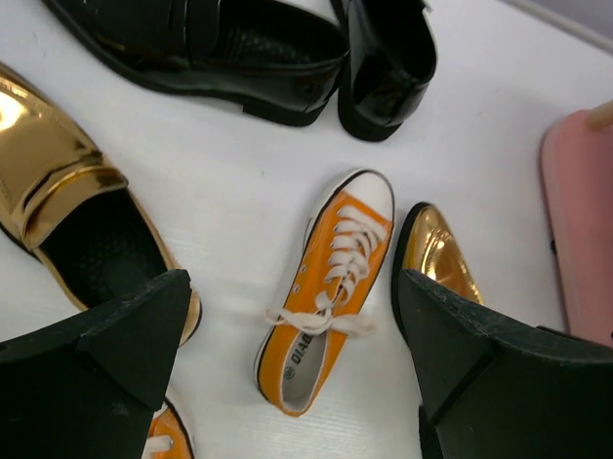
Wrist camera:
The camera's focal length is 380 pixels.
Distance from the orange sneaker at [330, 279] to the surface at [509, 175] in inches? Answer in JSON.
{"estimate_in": 12.3}
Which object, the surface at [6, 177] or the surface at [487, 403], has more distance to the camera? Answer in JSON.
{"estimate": "surface at [6, 177]"}
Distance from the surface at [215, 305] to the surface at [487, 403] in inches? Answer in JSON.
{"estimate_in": 12.2}
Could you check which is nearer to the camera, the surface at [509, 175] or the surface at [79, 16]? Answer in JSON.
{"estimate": "surface at [79, 16]"}
